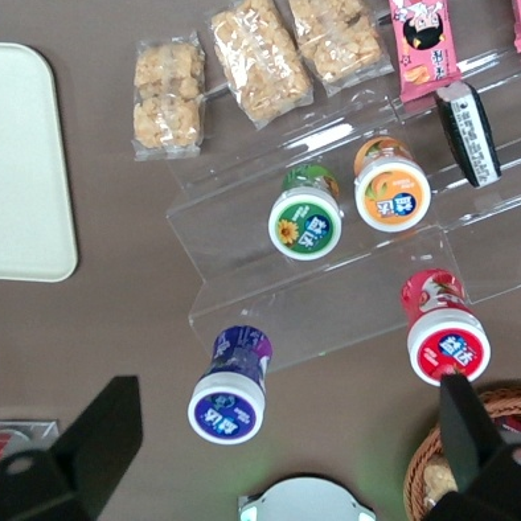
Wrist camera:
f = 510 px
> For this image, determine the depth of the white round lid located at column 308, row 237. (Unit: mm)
In camera coordinates, the white round lid located at column 308, row 237 has a depth of 385 mm.
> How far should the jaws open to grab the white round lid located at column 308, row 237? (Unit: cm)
A grasp on the white round lid located at column 308, row 237 requires a jaw opening of about 5.4 cm.
